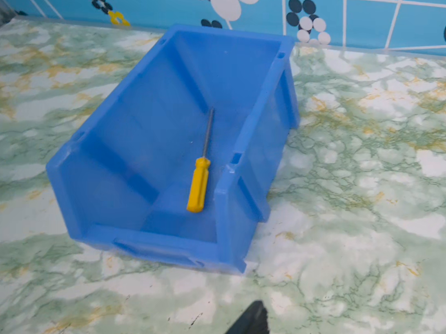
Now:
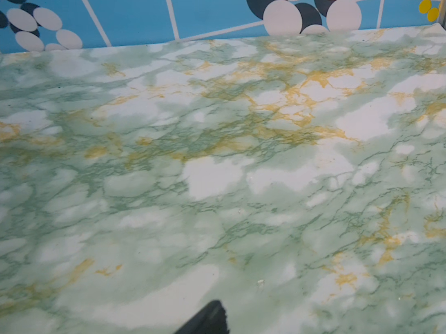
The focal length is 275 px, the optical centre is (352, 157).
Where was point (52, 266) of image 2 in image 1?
[366, 190]
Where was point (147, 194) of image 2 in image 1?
[400, 164]
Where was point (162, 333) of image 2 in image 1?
[422, 239]
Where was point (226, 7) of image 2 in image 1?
[427, 32]
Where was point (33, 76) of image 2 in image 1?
[319, 68]
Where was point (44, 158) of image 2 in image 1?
[343, 127]
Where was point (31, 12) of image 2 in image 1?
[313, 20]
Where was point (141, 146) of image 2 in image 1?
[390, 132]
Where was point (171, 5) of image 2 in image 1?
[393, 26]
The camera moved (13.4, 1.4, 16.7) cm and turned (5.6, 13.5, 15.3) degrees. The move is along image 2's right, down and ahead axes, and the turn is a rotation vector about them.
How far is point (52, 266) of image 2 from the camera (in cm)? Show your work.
In image 1: (366, 190)
Lens distortion: small, but non-square pixels can throw off triangulation
Estimated depth ≈ 16.7 cm
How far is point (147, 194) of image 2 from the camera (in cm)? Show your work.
In image 1: (400, 164)
Lens distortion: small
With the camera's turn undone = (400, 164) rotated by (-5.6, -13.5, -15.3) degrees = (339, 186)
Shift in x = 339 − 147 = 192 px
Pixels from centre = 339 − 352 = -13 px
Depth = (focal length × move right − pixels from centre × move ahead) / shift = (275 × 13.4 − (-13) × 16.7) / 192 = (3685 − (-217.1)) / 192 = 3902.1 / 192 = 20.3 cm
